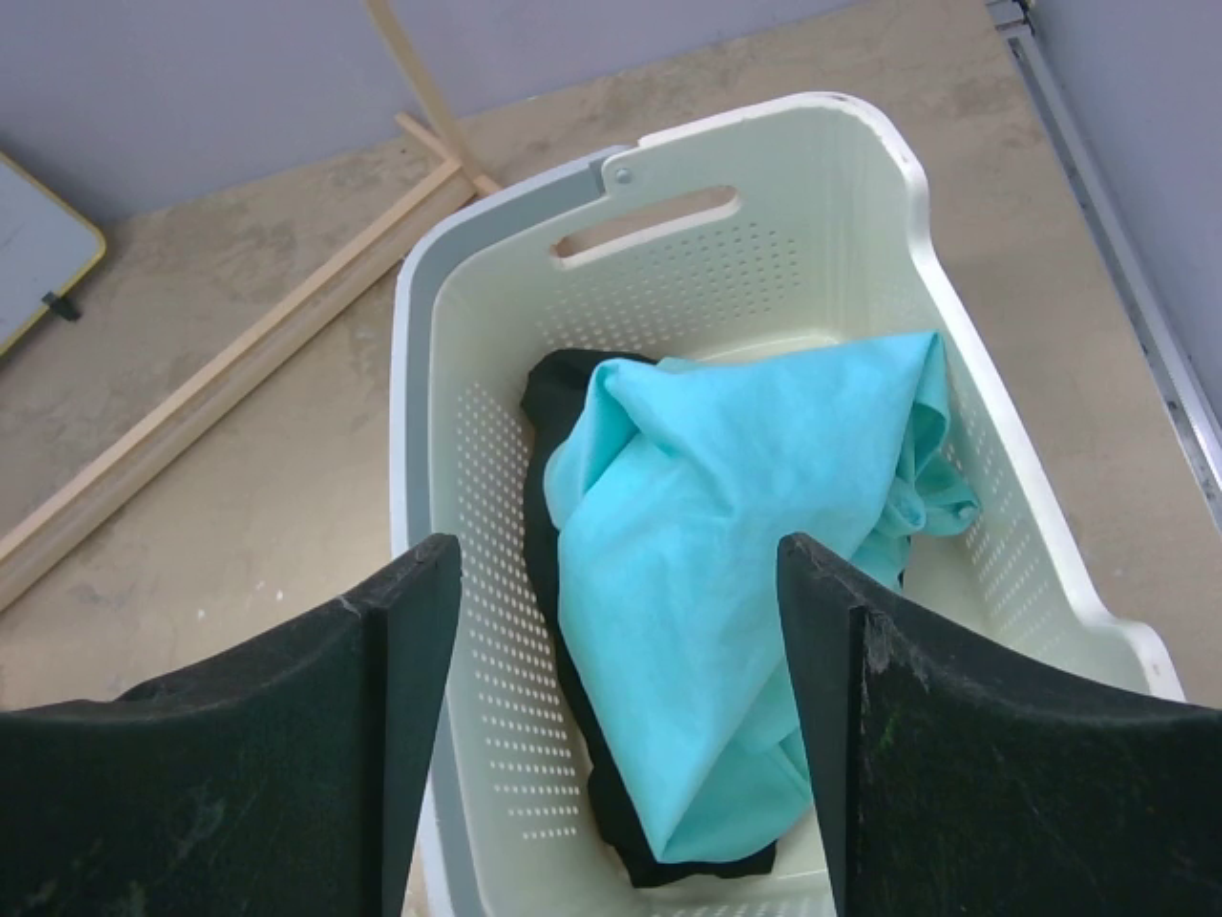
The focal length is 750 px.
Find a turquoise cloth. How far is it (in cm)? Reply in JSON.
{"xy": [690, 463], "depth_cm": 34.3}
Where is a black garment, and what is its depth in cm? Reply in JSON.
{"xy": [554, 400], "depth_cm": 47.2}
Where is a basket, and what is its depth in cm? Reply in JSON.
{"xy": [812, 256], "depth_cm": 45.7}
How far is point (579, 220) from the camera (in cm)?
41.4
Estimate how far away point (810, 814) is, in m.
0.41
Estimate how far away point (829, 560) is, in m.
0.12
